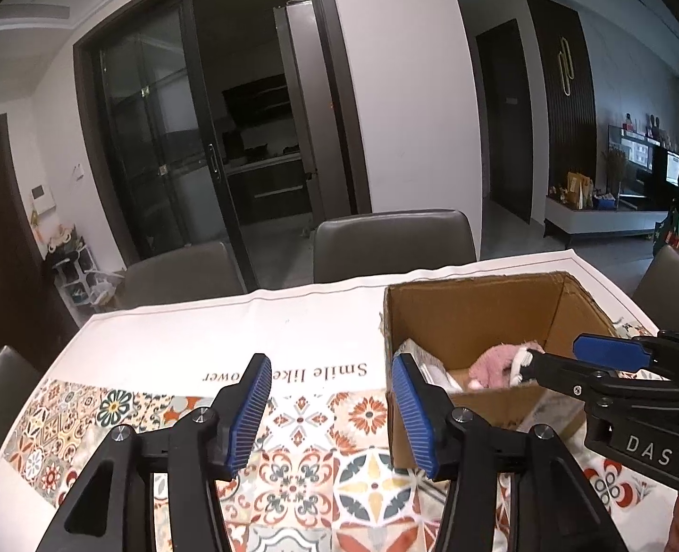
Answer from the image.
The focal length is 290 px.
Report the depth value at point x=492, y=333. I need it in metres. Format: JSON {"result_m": 0.318}
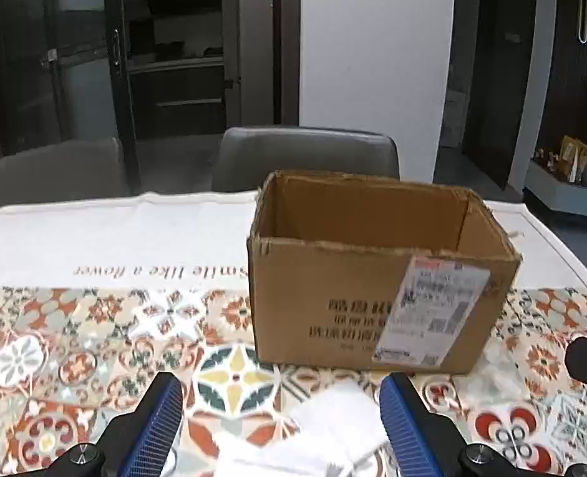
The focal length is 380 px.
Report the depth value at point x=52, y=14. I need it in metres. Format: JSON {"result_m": 1.223}
